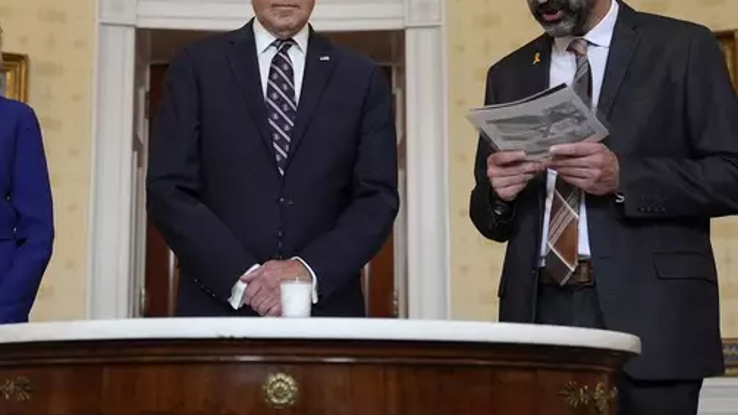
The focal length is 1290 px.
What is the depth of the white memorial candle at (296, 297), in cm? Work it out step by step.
Edges: (296, 280), (296, 318)
True span ≈ 7.0 cm
Apparent span = 318 - 280 = 38 px
Depth = focal length × true span / apparent span = 1290 × 7.0 / 38 = 237.6 cm
